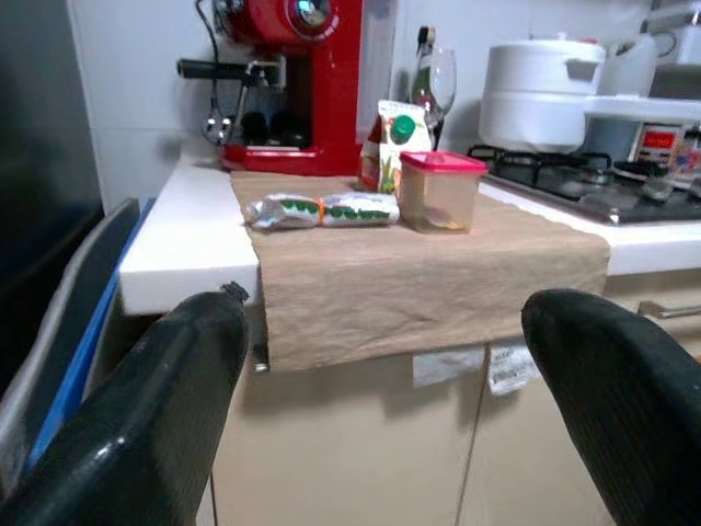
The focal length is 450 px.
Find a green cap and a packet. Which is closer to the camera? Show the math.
Green cap: at (402, 128), depth ≈ 53.9 cm
Packet: at (352, 208), depth ≈ 42.3 cm
Depths: 42.3 < 53.9
Answer: packet
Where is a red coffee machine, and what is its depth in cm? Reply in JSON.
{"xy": [305, 41], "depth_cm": 61.0}
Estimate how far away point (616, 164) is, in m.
0.715
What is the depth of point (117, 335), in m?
0.419
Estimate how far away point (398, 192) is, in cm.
55.1
